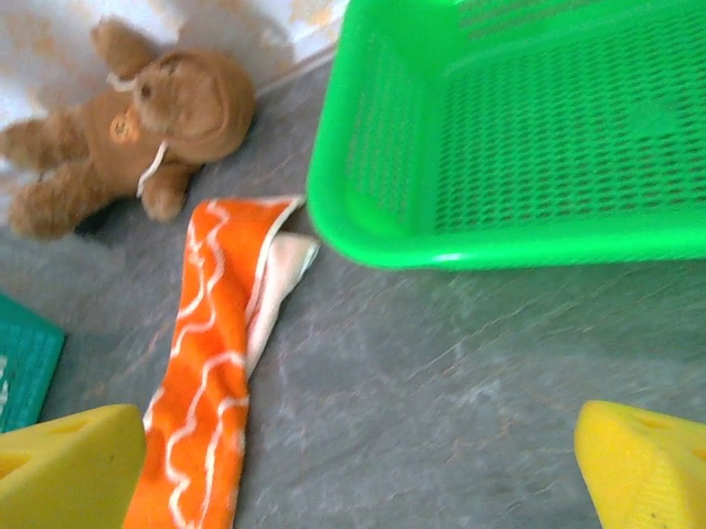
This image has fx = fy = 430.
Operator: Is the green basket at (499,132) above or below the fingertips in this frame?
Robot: Above
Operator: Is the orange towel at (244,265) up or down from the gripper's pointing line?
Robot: down
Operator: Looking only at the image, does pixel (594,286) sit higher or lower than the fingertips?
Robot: Higher
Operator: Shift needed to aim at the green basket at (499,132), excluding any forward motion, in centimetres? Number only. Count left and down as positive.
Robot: (-10.5, -1.9)
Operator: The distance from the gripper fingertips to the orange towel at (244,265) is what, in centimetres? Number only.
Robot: 28.2
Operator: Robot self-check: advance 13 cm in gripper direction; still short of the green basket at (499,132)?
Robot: Yes
